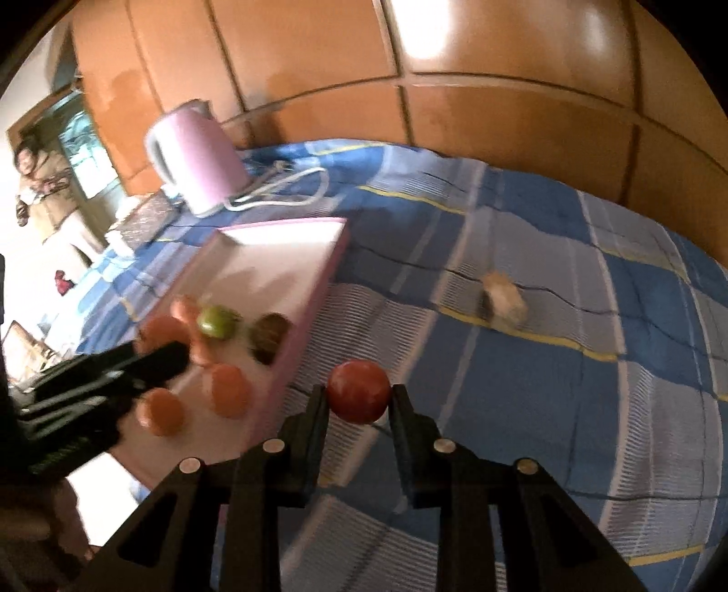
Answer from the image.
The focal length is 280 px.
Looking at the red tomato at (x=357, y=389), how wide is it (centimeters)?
2.7 centimeters
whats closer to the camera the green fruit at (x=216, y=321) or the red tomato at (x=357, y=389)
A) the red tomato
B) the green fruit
A
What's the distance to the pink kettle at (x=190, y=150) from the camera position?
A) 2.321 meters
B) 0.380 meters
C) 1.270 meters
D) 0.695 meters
B
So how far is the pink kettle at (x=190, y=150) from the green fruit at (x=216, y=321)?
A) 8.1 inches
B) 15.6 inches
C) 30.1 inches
B
